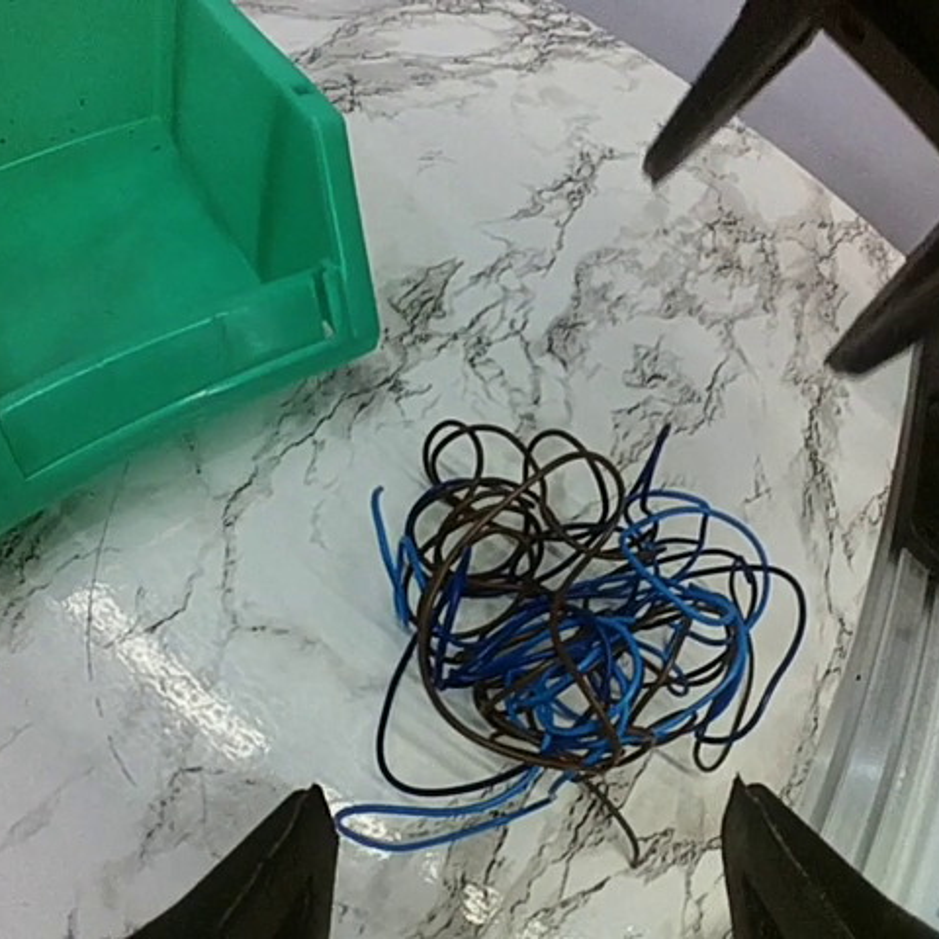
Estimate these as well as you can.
- what's the side-to-side gap from the fingers to the marble near (169, 654)
(A) left by 9 centimeters (B) right by 9 centimeters
- A
- Along the gripper's forward direction, how far do the fingertips have left to the green bin near (126, 253)?
(A) 21 centimeters (B) 15 centimeters (C) 31 centimeters
- B
- I'm aiming for the green bin near (126, 253): left or right from here?
(A) right (B) left
- B
- Compute the distance along the gripper's forward axis from the finger tips to the marble near (169, 654).
(A) 3 centimeters (B) 2 centimeters (C) 1 centimeter (D) 6 centimeters
- D
- From the wrist camera's point of view, how high or low is the green bin near (126, 253) relative to the gripper's aim?
(A) up by 8 centimeters (B) down by 8 centimeters
- A
